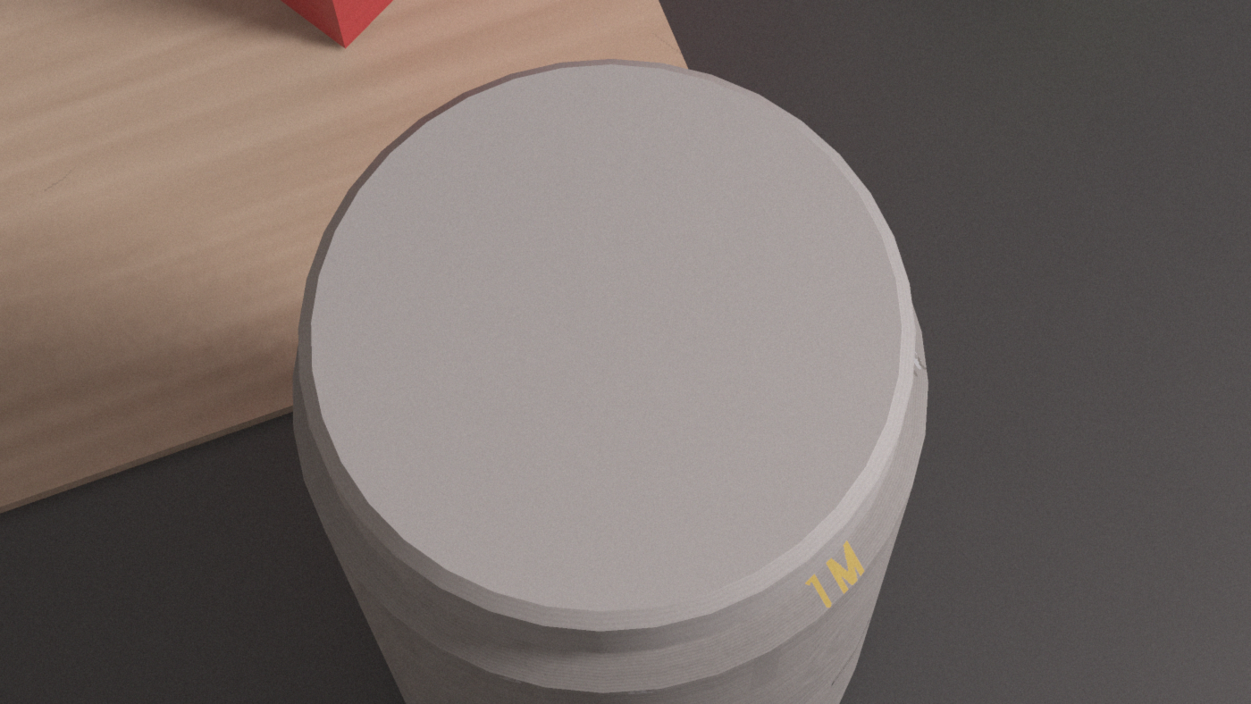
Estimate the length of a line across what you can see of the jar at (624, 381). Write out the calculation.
Actual span ≈ 8.6 cm
Opposite edges: (292, 381), (927, 381)
Span in the image = 927 − 292 = 635 px
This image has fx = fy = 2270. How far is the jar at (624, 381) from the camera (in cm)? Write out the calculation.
Distance = focal length × actual span / span in the image = 2270 × 8.6 / 635 = 30.7 cm
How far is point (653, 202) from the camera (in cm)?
30.2
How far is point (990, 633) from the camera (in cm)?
40.9
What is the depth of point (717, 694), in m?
0.309
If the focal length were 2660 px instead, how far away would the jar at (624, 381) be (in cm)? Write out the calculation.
Distance = focal length × actual span / span in the image = 2660 × 8.6 / 635 = 36.0 cm
